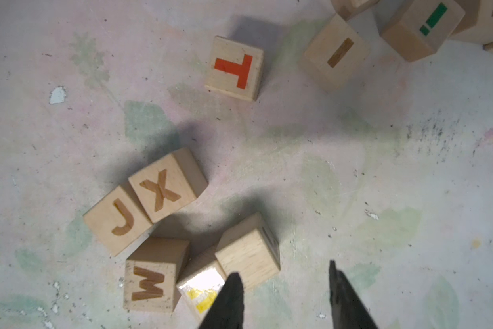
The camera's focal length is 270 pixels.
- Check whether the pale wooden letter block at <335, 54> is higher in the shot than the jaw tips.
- yes
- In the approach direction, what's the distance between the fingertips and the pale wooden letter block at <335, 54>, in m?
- about 0.096 m
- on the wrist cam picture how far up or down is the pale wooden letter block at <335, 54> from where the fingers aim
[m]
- up by 0.053 m
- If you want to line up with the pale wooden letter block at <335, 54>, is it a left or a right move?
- right
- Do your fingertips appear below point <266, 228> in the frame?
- yes
